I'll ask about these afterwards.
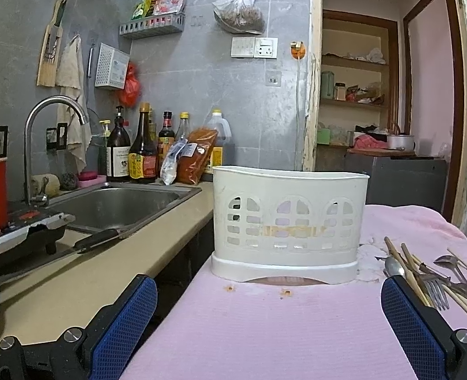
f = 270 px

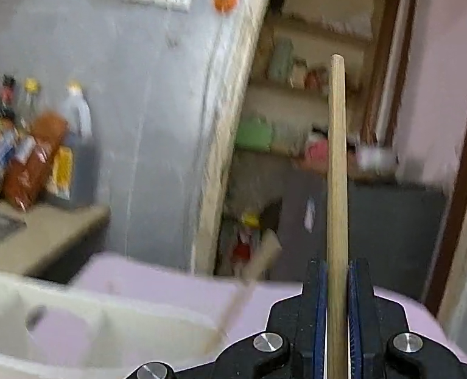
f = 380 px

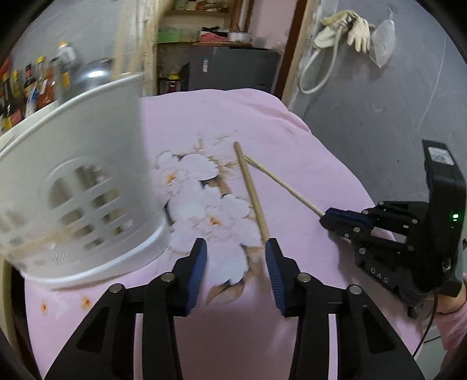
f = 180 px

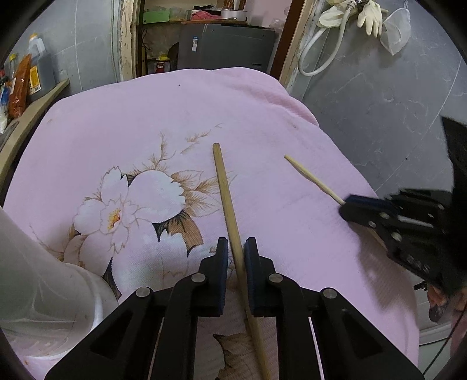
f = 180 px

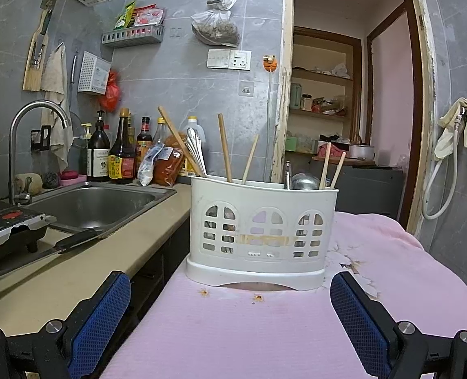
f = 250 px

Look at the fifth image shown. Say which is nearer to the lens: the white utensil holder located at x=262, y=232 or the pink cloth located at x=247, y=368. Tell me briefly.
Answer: The pink cloth sits closer.
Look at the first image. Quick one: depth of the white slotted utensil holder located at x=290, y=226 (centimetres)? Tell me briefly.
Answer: 28.9 centimetres, roughly.
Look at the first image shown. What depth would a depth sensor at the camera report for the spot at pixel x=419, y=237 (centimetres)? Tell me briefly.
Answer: Looks like 43.1 centimetres.
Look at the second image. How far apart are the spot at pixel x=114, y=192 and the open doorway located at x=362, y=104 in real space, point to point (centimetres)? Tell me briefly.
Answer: Around 169.9 centimetres, point to point.
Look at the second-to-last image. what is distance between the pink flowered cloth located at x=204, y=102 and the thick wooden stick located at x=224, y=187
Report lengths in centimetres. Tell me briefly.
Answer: My estimate is 14.5 centimetres.
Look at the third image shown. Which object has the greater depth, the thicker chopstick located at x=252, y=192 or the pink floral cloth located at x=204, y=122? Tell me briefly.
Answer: That's the pink floral cloth.
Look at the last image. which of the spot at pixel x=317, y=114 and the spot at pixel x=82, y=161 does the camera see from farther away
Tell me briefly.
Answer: The spot at pixel x=317, y=114 is the farther one.
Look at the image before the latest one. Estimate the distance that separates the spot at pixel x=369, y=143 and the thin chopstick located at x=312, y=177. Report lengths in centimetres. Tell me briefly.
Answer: Looks like 63.5 centimetres.
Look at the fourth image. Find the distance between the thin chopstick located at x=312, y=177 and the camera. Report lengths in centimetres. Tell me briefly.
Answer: About 17.5 centimetres.
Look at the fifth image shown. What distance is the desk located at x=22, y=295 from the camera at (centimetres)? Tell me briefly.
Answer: The camera is 18.5 centimetres from the desk located at x=22, y=295.
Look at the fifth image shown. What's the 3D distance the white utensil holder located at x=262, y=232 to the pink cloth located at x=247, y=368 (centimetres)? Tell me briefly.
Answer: I'd say 15.1 centimetres.
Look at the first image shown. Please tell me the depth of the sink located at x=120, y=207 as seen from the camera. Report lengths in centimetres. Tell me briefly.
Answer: Roughly 81.6 centimetres.
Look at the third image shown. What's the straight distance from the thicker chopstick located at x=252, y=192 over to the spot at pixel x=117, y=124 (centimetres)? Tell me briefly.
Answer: Approximately 15.6 centimetres.
